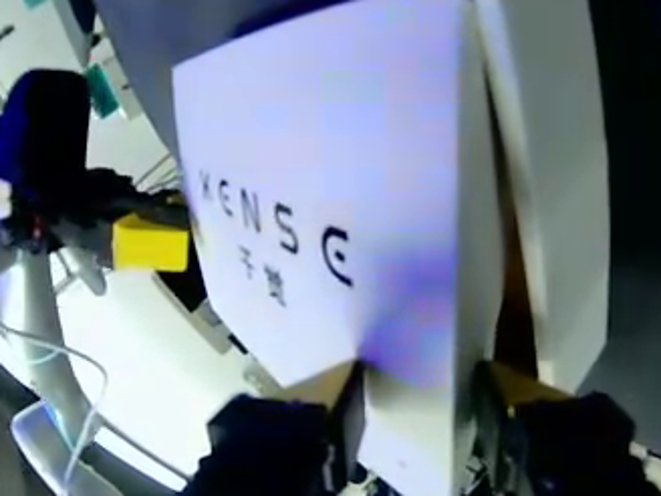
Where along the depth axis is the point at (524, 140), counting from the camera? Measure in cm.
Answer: 6.8 centimetres
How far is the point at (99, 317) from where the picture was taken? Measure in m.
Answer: 3.030 metres
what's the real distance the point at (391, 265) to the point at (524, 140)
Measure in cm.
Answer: 4.0 centimetres
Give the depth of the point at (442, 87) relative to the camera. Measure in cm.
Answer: 6.8 centimetres
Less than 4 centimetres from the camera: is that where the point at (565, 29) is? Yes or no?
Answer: no
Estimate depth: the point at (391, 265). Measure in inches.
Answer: 3.7 inches
